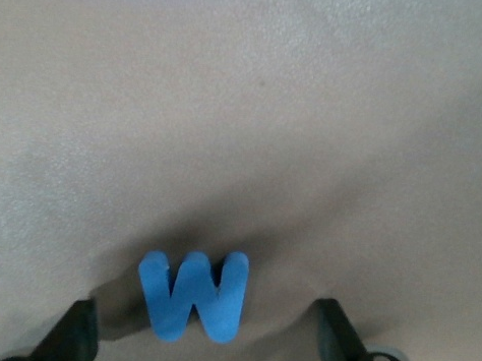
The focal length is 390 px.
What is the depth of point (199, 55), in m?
0.134
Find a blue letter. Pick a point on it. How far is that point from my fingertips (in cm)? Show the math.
Where the fingertips would meet: pixel (207, 305), depth: about 16.4 cm
Blue letter: pixel (218, 303), depth: about 13.6 cm
Ahead = object depth - fingertip depth = 13.6 - 16.4 = -2.8 cm
Right of the fingertips: about 0.6 cm
Down from the fingertips: about -1.1 cm
Total distance = sqrt(ahead^2 + right^2 + down^2) = sqrt((-2.8)^2 + 0.6^2 + (-1.1)^2) = 3.1 cm
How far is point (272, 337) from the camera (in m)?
0.148
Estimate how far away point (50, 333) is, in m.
0.123
